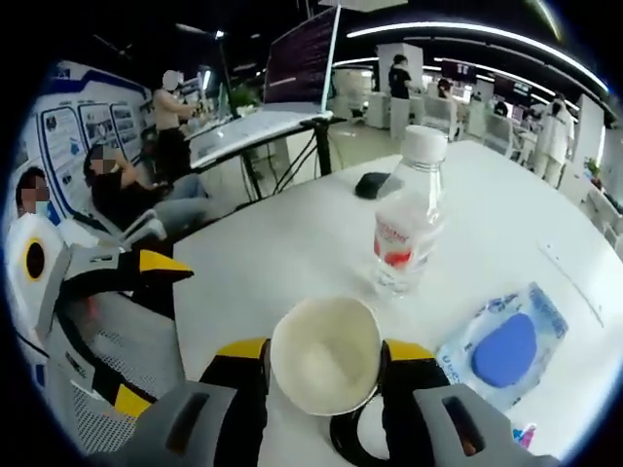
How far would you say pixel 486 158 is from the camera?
55.4cm

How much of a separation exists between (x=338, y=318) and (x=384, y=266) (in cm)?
8.3

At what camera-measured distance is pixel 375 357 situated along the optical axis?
0.307 ft

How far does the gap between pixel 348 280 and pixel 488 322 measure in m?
0.183

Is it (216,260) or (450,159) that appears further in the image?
(450,159)

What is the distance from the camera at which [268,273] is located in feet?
0.872

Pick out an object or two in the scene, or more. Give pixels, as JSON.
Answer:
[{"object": "clear plastic water bottle", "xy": [407, 219]}]

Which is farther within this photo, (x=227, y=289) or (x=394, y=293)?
(x=227, y=289)

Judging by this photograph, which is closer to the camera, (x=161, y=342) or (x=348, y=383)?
(x=348, y=383)

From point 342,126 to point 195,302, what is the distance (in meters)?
4.378

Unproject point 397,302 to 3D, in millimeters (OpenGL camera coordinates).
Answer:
(86, -68, -218)

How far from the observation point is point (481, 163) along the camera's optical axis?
50.5cm

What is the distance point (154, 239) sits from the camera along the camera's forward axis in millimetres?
678

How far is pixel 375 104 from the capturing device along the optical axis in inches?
123.61

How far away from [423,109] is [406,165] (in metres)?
2.848

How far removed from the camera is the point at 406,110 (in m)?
2.521

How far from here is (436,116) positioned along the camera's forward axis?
195.7 cm

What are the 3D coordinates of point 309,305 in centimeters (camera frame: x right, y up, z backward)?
(-0.8, -3.9, -12.3)
